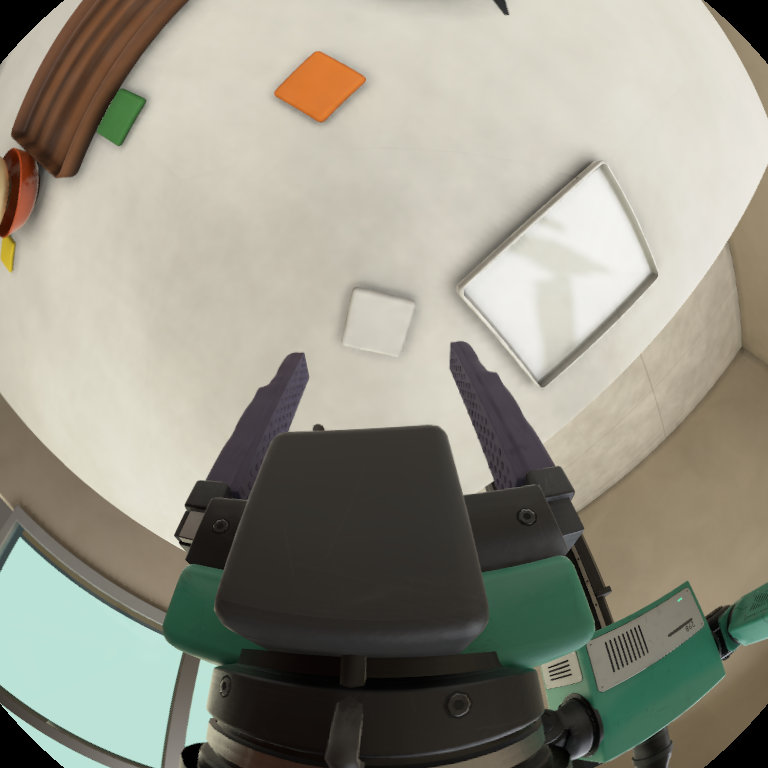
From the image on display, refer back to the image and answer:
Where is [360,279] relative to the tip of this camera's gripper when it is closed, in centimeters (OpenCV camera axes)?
(-1.4, -6.6, 5.1)

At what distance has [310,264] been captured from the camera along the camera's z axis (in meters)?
0.21

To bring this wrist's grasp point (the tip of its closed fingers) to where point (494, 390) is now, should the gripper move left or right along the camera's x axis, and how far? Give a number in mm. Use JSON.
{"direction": "right", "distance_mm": 48}

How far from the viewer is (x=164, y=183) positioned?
165 millimetres

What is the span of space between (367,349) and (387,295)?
47 millimetres

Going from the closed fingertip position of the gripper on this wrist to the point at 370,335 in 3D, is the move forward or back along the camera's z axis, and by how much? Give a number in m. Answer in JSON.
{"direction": "forward", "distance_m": 0.067}

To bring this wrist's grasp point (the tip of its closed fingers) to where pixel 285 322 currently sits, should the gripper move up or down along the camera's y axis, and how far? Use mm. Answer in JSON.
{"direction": "up", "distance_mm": 37}

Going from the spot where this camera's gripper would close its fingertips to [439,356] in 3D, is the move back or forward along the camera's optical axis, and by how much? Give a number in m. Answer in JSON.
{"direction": "forward", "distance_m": 0.086}

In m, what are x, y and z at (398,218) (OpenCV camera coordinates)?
(0.011, -0.120, 0.196)

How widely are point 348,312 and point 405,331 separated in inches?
1.85

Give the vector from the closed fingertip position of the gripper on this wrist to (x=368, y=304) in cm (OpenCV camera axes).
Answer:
(-0.8, -4.6, 5.4)

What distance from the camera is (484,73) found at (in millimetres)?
130

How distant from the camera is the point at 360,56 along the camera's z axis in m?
0.12

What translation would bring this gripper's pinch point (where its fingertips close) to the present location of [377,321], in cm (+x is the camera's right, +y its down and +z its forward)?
(-0.1, -3.5, 6.1)

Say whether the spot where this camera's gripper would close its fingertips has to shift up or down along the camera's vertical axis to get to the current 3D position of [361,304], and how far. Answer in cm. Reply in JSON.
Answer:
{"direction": "up", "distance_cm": 4.6}

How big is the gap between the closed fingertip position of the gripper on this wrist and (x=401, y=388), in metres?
0.10

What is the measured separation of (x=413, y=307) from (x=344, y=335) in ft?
0.19

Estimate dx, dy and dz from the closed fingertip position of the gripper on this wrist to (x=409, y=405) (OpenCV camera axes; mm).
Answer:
(27, 34, 111)

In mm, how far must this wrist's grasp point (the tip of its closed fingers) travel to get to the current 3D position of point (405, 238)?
102

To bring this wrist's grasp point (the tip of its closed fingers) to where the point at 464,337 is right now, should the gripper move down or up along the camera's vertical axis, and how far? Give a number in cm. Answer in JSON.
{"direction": "up", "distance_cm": 2.5}
